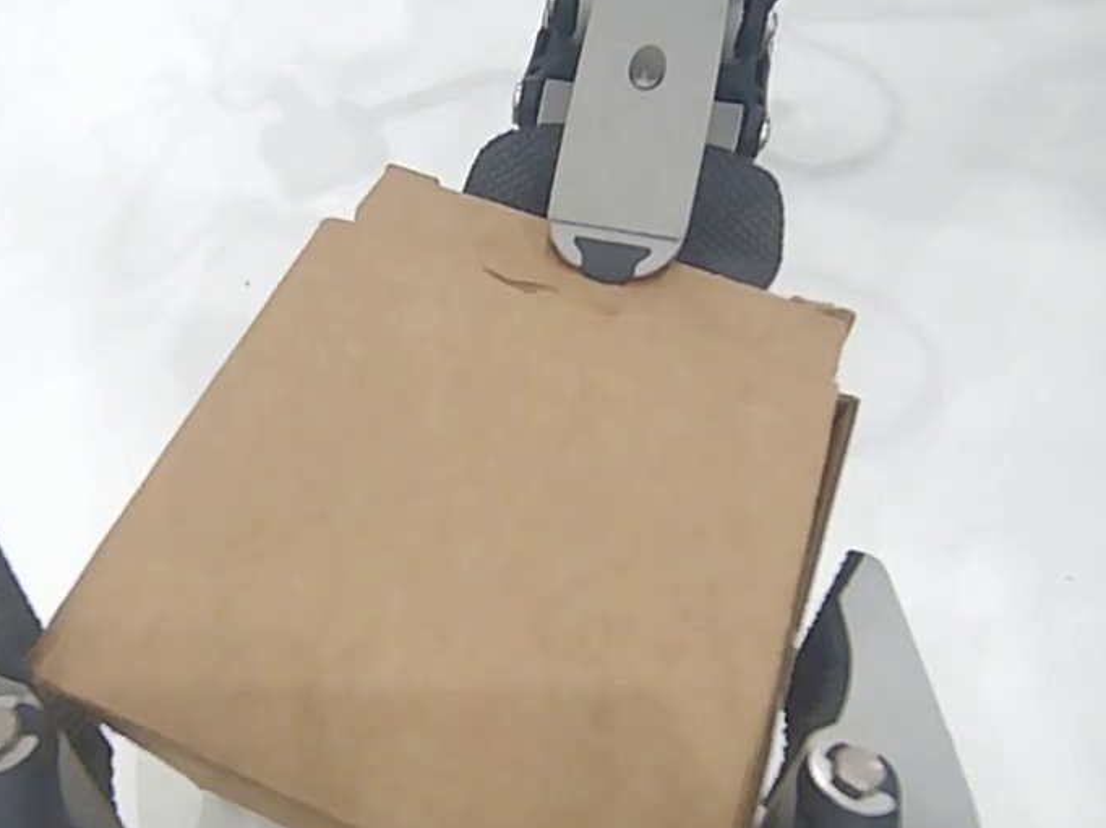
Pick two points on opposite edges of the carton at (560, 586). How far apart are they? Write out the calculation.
Real size: about 9.0 cm
Endpoints: (160, 459), (787, 659)
Apparent size = sqrt((787 - 160)^2 + (659 - 459)^2) = 658 px
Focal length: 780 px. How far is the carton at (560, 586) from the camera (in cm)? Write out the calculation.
Distance = focal length * real size / apparent size = 780 * 9.0 / 658 = 10.7 cm
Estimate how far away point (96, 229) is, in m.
0.23
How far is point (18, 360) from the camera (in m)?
0.21
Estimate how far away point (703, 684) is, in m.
0.10
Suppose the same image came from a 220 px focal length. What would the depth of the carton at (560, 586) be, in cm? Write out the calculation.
Distance = focal length * real size / apparent size = 220 * 9.0 / 658 = 3.0 cm
